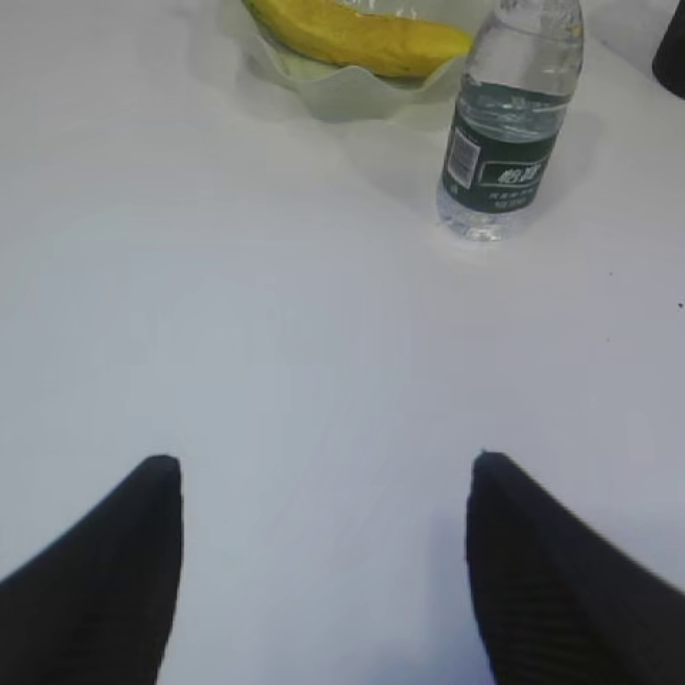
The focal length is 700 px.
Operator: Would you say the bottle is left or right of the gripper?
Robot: For the bottle, it's right.
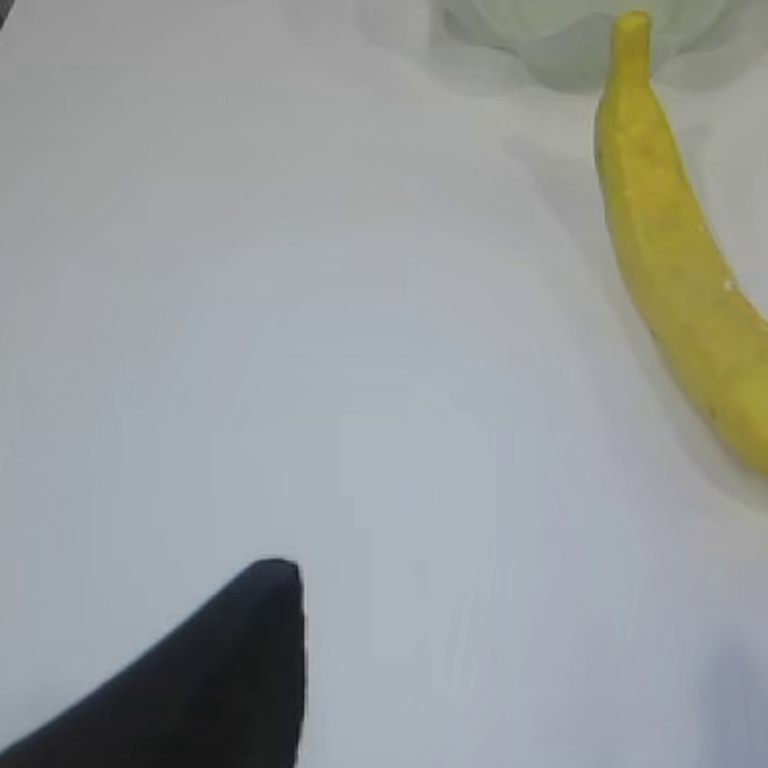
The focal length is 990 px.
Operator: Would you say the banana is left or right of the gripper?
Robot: For the banana, it's right.
